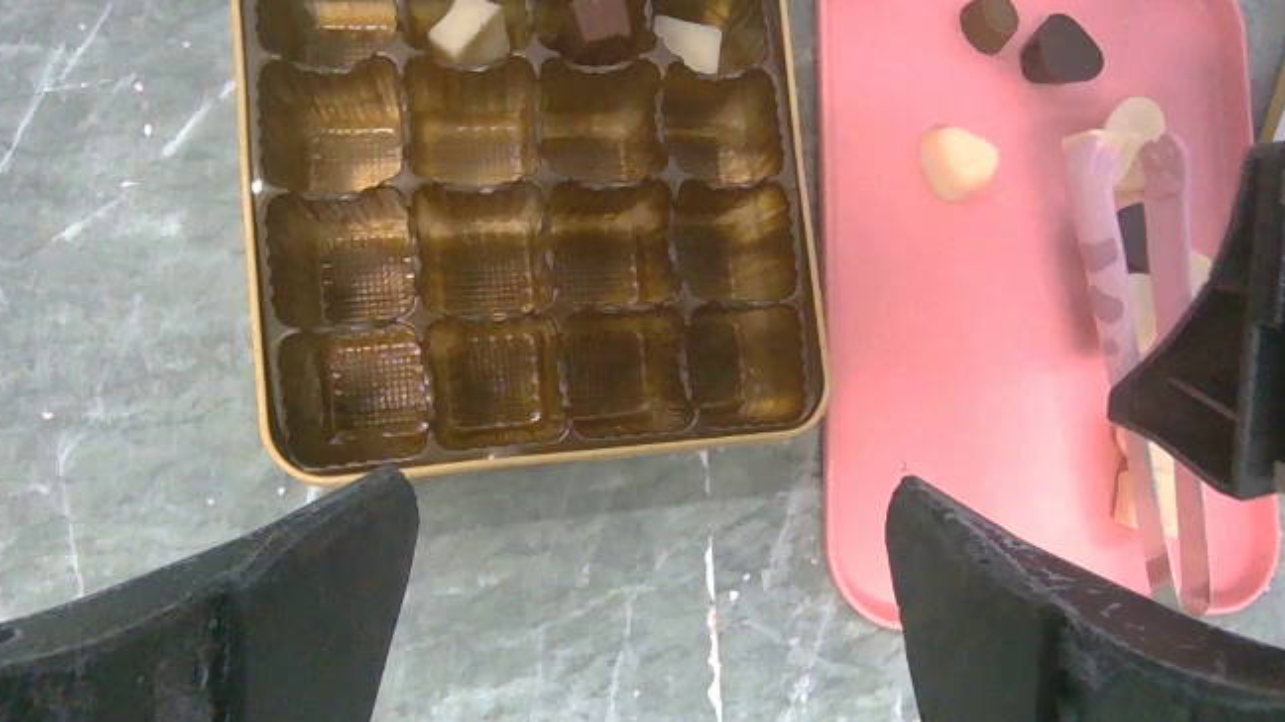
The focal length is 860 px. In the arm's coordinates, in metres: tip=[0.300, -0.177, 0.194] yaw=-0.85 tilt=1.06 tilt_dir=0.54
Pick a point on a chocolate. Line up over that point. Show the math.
Chocolate: pixel (1059, 52)
Where the gripper would land: (525, 497)
Offset right in the image ≈ 0.224 m
Offset up in the image ≈ 0.197 m
Image right, in the arm's axes = (cos(yaw), sin(yaw)) = (cos(-0.85), sin(-0.85)) = (0.660, -0.751)
Image up, in the arm's axes = (-sin(yaw), cos(yaw)) = (0.751, 0.660)
Move = offset right * image right + offset up * image up = 0.224 * (0.660, -0.751) + 0.197 * (0.751, 0.660) = (0.296, -0.038) m
Goal = tip + move = (0.300, -0.177) + (0.296, -0.038) = (0.596, -0.215) m
Length of the move = sqrt(0.296^2 + (-0.038)^2) = 0.298 m
Already lined up (within 0.02 m)? 0.298 >= 0.02, so no
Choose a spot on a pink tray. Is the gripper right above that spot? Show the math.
Pink tray: pixel (966, 361)
Where the gripper would land: (525, 497)
Offset right in the image ≈ 0.185 m
Offset up in the image ≈ 0.060 m
Image right, in the arm's axes = (cos(yaw), sin(yaw)) = (cos(-0.85), sin(-0.85)) = (0.660, -0.751)
Image up, in the arm's axes = (-sin(yaw), cos(yaw)) = (0.751, 0.660)
Move = offset right * image right + offset up * image up = 0.185 * (0.660, -0.751) + 0.060 * (0.751, 0.660) = (0.167, -0.099) m
Goal = tip + move = (0.300, -0.177) + (0.167, -0.099) = (0.467, -0.276) m
Length of the move = sqrt(0.167^2 + (-0.099)^2) = 0.194 m
Lined up (within 0.02 m)? 0.194 >= 0.02, so no
